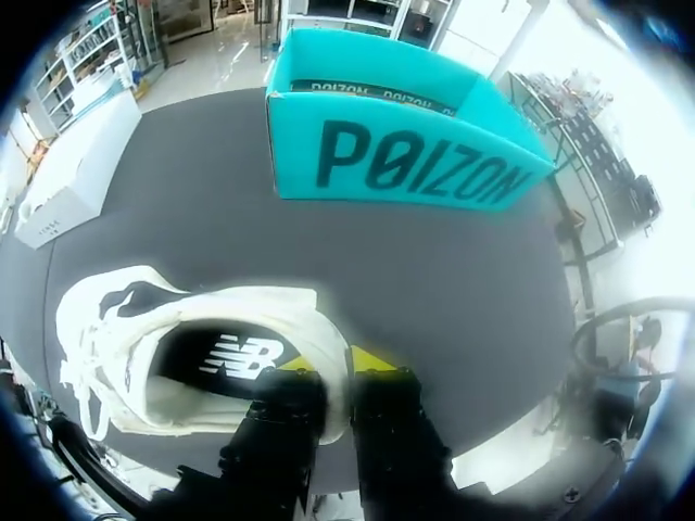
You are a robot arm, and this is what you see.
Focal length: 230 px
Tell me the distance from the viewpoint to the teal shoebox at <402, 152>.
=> I'd estimate 8.6 inches.
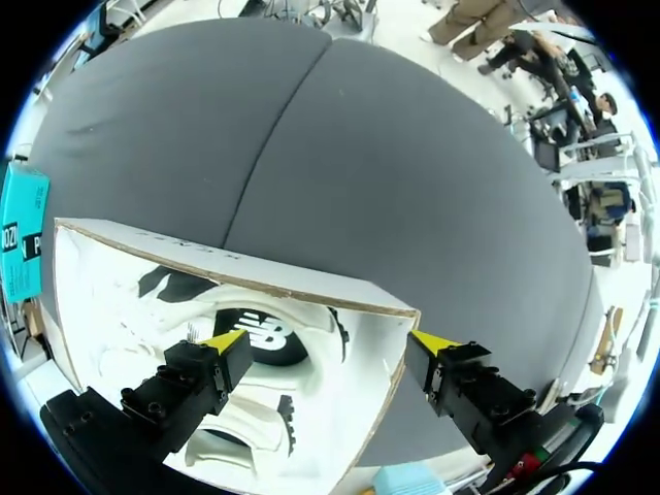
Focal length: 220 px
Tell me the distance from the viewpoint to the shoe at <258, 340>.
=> I'd estimate 6.8 inches.
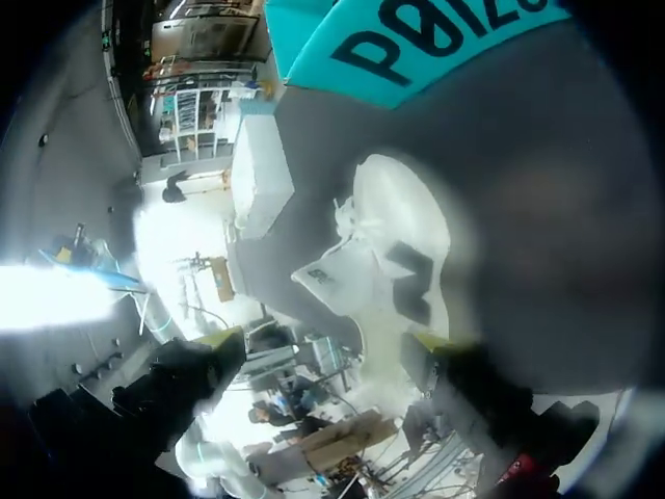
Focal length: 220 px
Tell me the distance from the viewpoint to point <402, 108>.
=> I'd estimate 9.1 inches.
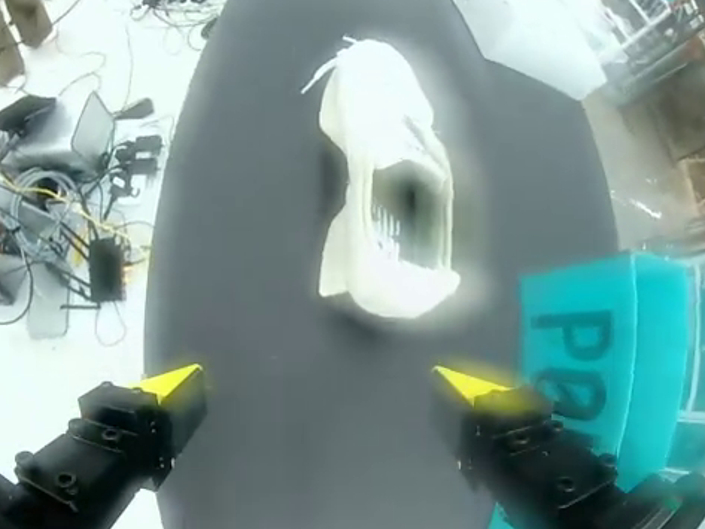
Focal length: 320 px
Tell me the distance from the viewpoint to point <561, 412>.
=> I'd estimate 9.7 inches.
